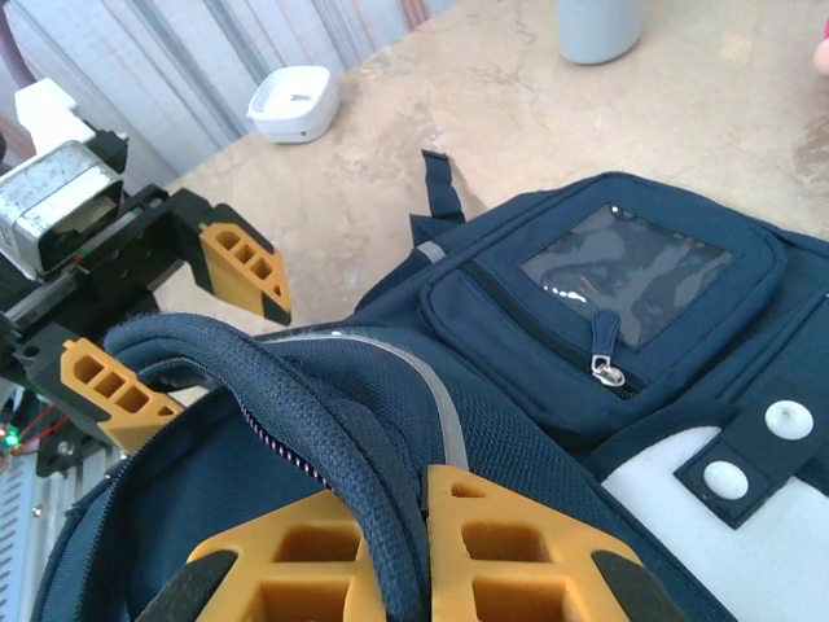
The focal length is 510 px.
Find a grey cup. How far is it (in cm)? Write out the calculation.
Location: (599, 29)
Edges: (558, 32), (641, 32)
Size in the image = 641 - 558 = 83 px
Real size ≈ 7.3 cm
Distance = focal length × real size / size in the image = 510 × 7.3 / 83 = 44.9 cm
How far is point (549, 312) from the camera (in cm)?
26.1
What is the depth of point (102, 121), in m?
0.641
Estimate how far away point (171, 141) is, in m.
0.689
